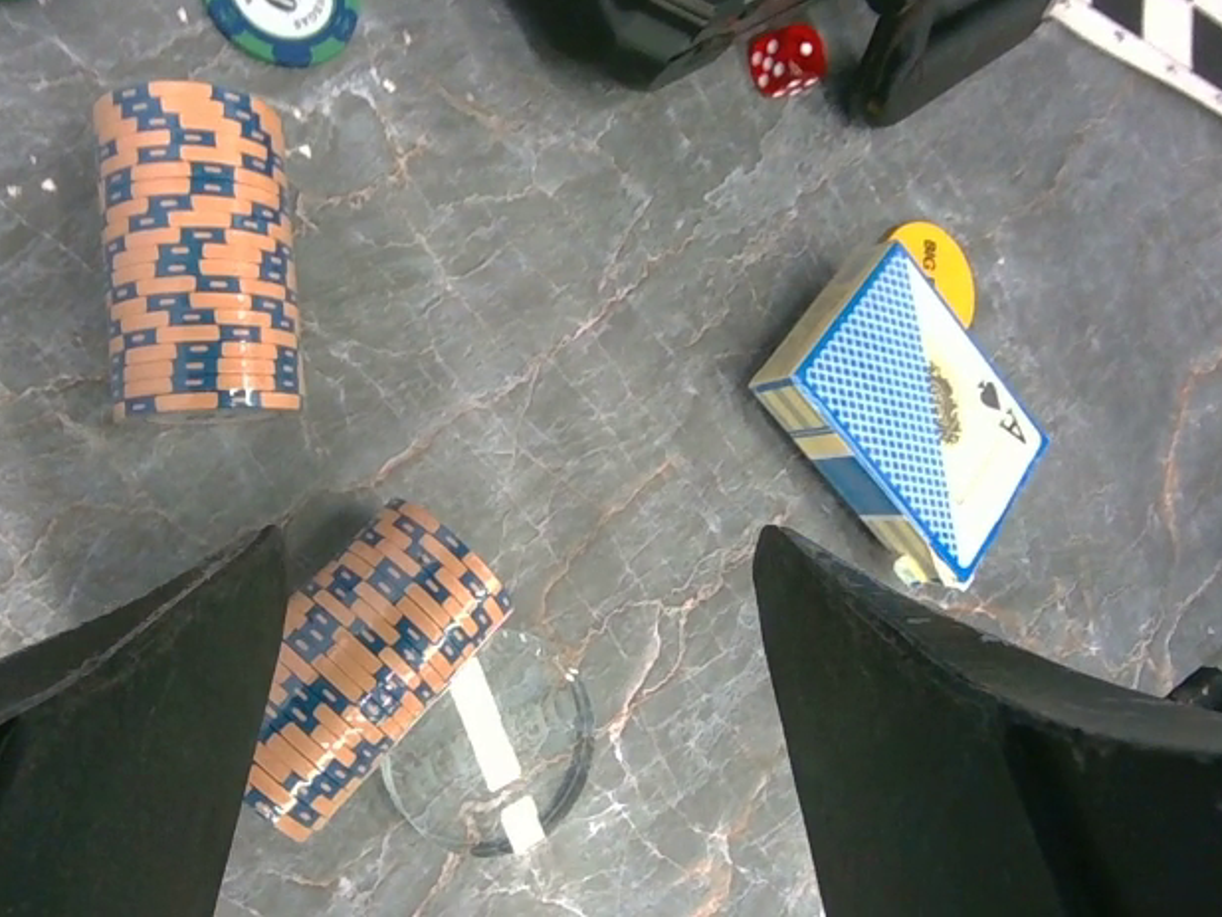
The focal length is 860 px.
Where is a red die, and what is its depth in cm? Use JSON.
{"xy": [783, 54], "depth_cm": 27.7}
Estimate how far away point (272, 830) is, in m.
0.20
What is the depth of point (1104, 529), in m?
0.34
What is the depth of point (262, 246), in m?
0.18
